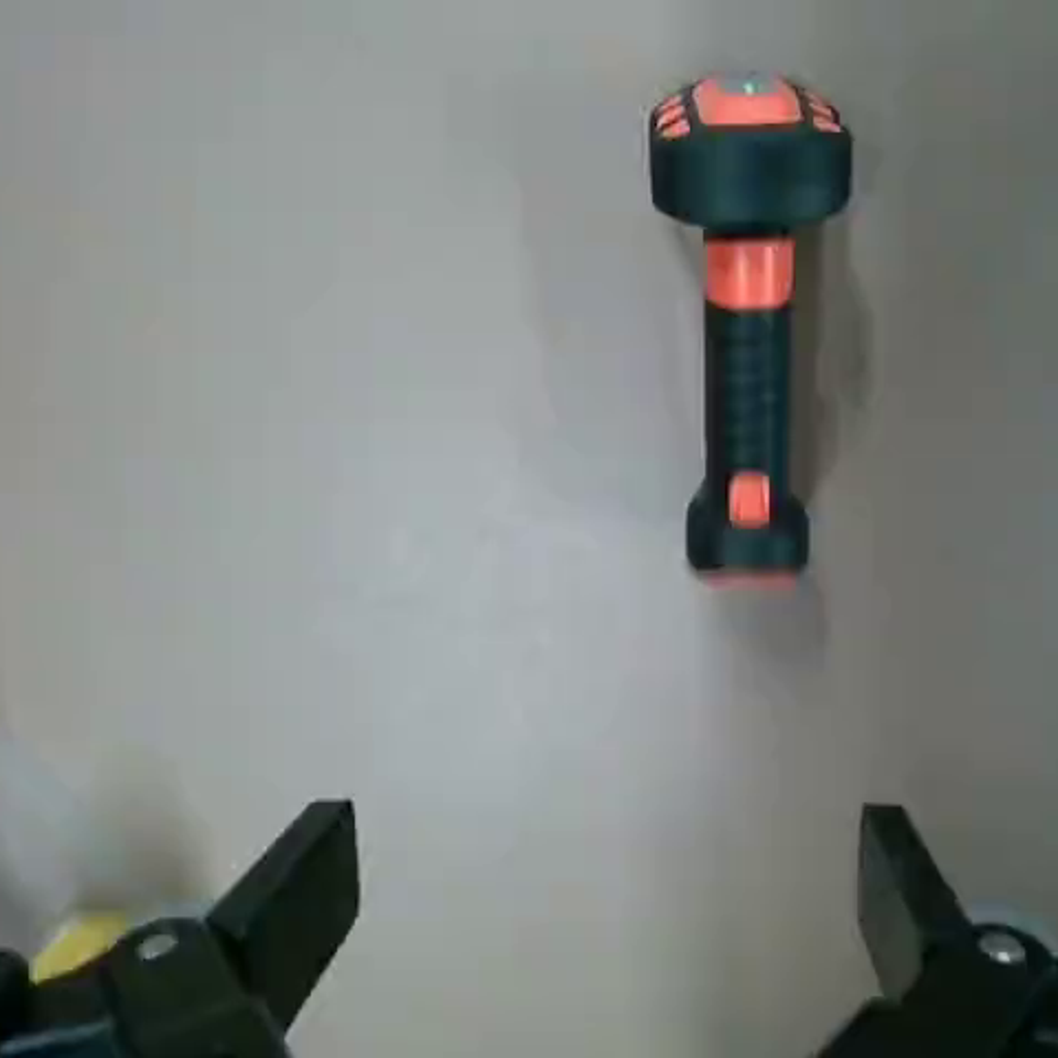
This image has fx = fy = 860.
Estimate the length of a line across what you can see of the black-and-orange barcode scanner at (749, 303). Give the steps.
Physical span ≈ 17.6 cm
Edge pixels: (749, 76), (749, 578)
Span in the image = 578 − 76 = 502 px
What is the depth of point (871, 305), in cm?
35.1
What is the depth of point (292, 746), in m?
0.405
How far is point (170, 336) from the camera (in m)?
0.365
